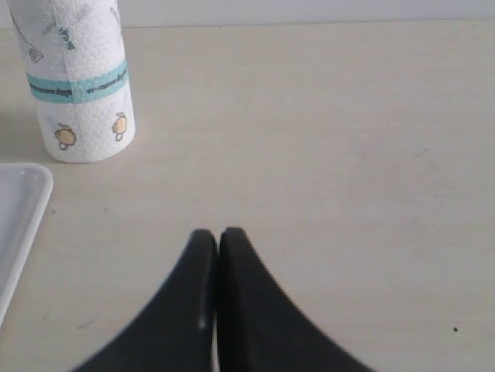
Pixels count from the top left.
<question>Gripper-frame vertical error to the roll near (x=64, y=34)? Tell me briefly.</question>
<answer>Just 0.5 inches up.</answer>
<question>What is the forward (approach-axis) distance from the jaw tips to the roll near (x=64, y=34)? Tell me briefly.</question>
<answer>Around 10.4 inches forward.</answer>
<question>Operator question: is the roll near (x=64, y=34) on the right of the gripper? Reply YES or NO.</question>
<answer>NO.</answer>
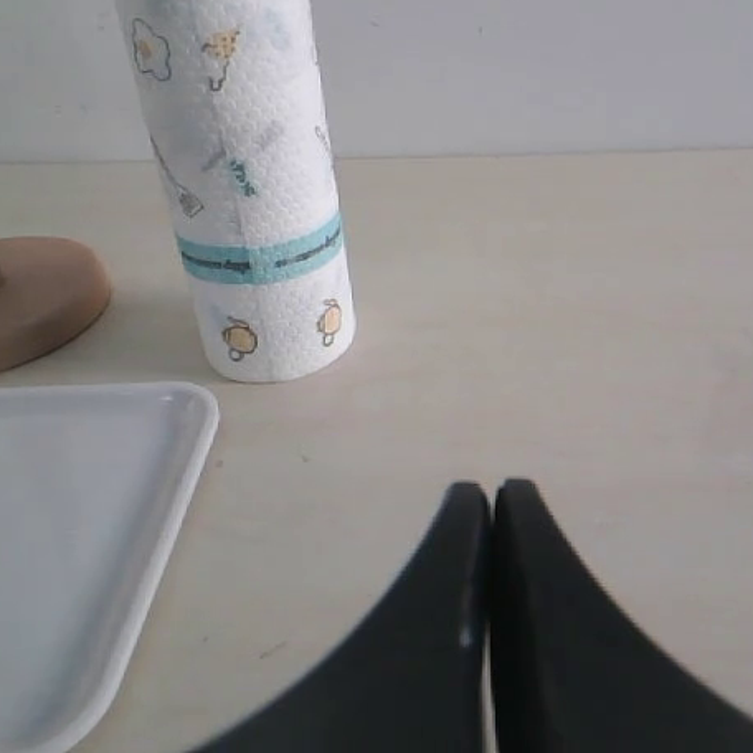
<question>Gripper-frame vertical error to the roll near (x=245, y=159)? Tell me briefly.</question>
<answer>Just 0.5 inches up.</answer>
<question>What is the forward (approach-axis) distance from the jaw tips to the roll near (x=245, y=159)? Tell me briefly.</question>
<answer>Around 10.4 inches forward.</answer>
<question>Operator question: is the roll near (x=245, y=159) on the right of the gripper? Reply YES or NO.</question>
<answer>NO.</answer>
